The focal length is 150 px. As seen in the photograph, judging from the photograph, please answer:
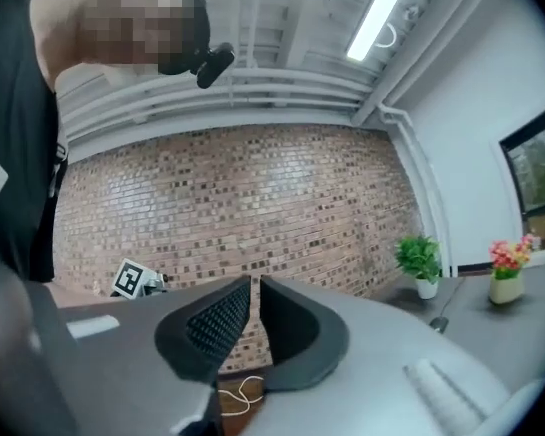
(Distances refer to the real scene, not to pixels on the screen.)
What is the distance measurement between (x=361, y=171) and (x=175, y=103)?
2.258 m

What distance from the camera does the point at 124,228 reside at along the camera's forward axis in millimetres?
999

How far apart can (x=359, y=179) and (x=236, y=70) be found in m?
1.715

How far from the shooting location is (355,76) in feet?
4.921

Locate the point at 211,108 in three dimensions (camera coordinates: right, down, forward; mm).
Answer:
(-700, -1283, 1419)

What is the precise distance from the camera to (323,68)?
4.485 ft

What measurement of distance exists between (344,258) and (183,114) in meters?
2.334

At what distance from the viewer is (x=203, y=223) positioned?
3.887 feet

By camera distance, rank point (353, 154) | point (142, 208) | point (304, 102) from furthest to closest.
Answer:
1. point (353, 154)
2. point (304, 102)
3. point (142, 208)

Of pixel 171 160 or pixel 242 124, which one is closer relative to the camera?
pixel 171 160

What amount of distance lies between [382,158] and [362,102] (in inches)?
32.38

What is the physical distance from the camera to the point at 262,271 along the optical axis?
1.223 meters

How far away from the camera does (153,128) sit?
4.001ft

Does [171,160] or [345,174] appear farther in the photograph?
[345,174]

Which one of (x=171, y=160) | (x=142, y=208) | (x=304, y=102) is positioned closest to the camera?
(x=142, y=208)

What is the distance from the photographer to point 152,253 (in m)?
1.034

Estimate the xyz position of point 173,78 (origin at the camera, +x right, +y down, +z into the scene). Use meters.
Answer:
(-0.848, -1.214, 0.832)

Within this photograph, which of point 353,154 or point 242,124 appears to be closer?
point 242,124

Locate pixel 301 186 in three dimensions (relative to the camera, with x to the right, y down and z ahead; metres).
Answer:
(0.286, -0.304, 1.449)

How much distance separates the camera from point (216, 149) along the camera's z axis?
1.333m

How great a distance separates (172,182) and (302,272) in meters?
1.416

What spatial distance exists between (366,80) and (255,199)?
247.3 centimetres

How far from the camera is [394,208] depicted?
169.1 centimetres
